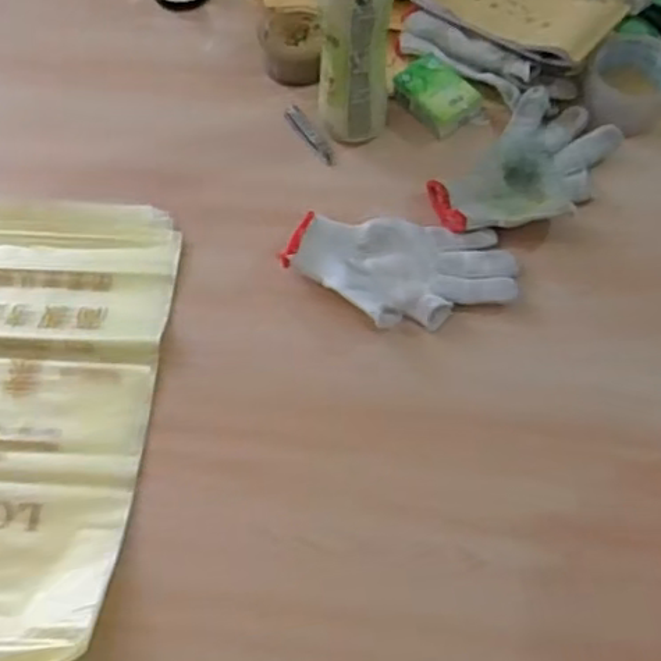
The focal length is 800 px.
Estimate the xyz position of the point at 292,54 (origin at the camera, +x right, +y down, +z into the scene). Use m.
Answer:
(-0.036, -0.262, 0.755)

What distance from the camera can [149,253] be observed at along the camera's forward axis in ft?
2.27

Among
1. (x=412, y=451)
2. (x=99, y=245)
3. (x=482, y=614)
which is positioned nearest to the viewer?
(x=482, y=614)

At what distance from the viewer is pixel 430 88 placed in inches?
29.18

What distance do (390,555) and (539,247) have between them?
11.49 inches

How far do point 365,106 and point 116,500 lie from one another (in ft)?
1.29

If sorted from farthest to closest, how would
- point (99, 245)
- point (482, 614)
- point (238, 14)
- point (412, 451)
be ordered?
point (238, 14), point (99, 245), point (412, 451), point (482, 614)

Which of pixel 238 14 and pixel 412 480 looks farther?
pixel 238 14

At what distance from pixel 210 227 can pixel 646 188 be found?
383 millimetres

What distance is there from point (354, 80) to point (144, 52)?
26.9cm

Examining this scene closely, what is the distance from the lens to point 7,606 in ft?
1.83

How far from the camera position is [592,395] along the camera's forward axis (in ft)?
2.05

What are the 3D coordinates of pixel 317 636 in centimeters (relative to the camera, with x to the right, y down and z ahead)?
(-0.9, 21.9, 57.3)

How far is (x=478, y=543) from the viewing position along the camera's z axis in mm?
588

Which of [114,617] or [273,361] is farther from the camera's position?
[273,361]

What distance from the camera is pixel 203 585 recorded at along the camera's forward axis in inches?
22.93

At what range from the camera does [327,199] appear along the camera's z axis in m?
0.71

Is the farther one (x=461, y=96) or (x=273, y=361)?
(x=461, y=96)

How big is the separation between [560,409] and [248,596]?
0.28 metres

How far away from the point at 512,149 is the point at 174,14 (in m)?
0.39

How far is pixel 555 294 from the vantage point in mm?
660

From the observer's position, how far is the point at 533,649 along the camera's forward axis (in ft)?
1.79

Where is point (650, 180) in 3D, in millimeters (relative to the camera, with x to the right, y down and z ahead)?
(281, -132, 693)
